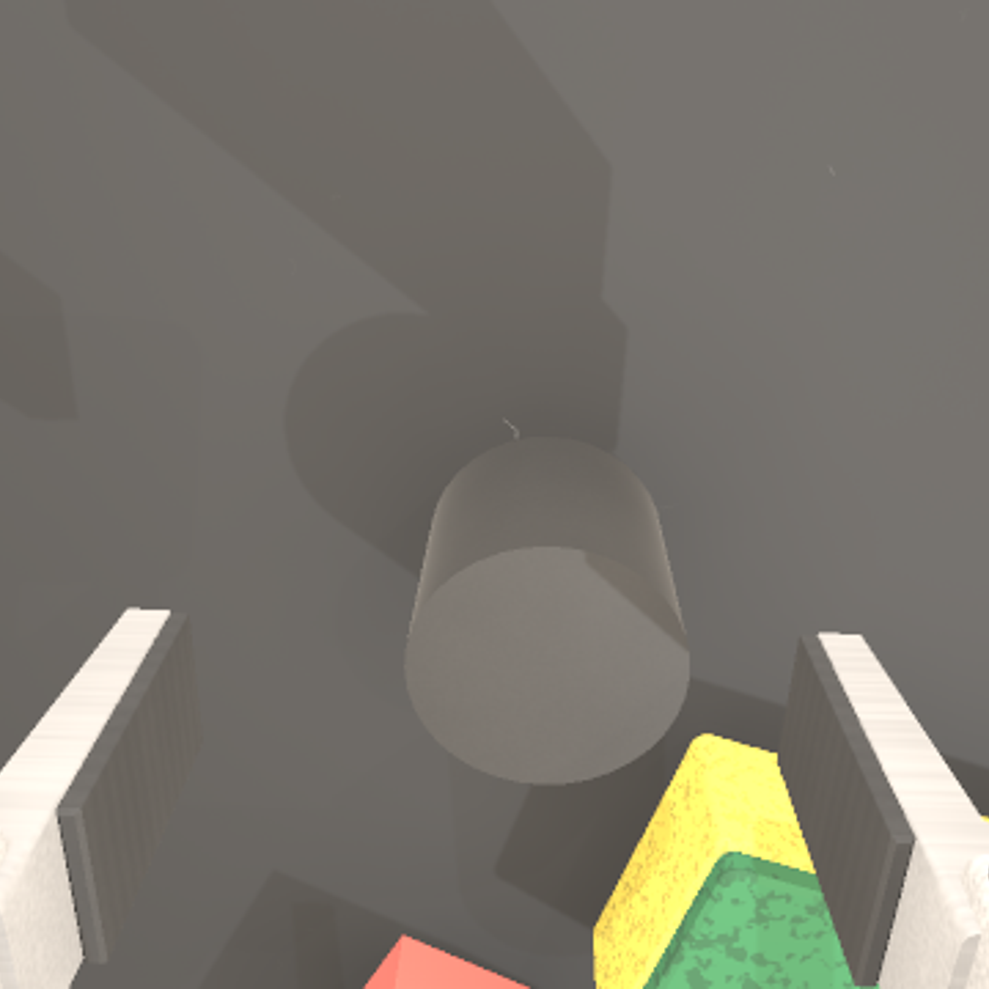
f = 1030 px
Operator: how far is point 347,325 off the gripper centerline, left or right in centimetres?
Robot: Left by 2.4 cm
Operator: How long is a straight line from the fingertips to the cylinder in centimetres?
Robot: Around 1.3 cm
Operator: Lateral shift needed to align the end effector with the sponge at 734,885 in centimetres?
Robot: Right by 3.7 cm
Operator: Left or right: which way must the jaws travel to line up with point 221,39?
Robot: Left
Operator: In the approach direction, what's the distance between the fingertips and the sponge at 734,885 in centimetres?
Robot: Around 1.2 cm
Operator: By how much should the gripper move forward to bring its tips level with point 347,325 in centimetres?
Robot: Around 4.9 cm
